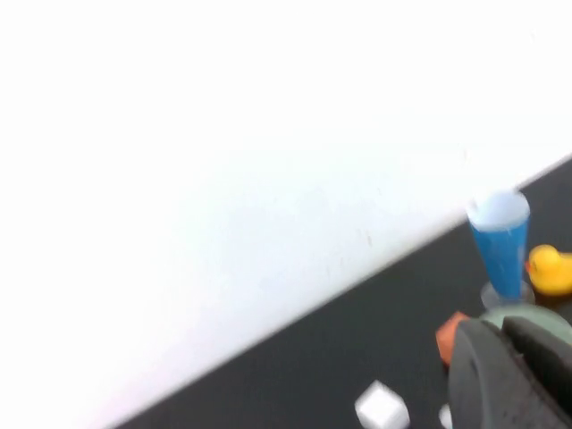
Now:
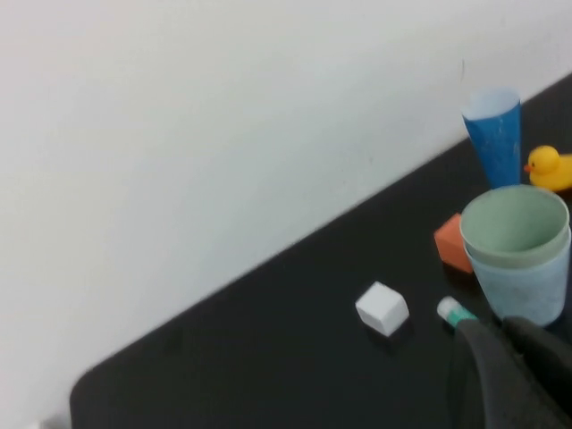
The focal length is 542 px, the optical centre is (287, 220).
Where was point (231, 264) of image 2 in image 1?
[224, 343]
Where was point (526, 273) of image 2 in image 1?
hidden
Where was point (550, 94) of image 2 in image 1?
[548, 179]
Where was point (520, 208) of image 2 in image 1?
hidden
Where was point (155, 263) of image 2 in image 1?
[147, 346]
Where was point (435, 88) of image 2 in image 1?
[437, 173]
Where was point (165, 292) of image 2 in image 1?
[156, 374]
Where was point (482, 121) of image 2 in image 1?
[490, 233]
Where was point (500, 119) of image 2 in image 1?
[509, 232]
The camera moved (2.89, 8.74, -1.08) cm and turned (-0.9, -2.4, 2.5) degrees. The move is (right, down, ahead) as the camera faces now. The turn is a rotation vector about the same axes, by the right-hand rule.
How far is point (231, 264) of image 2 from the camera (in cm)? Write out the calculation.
In image 1: (224, 343)
Lens distortion: small
Corrected for the turn = (224, 343) rotated by (0.9, 2.4, -2.5) degrees = (252, 336)
Disparity in y = 336 - 264 = 72 px
Pixels from centre = 336 - 220 = 116 px
Depth = (focal length * move down - pixels from centre * move ahead) / disparity = (542 * 8.74 - 116 * (-1.08)) / 72 = (4737.08 - (-125.28)) / 72 = 4862.36 / 72 = 67.5 cm
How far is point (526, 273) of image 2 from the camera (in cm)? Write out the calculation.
In image 1: hidden, so can't triangulate
Estimated depth ≈ 41.1 cm
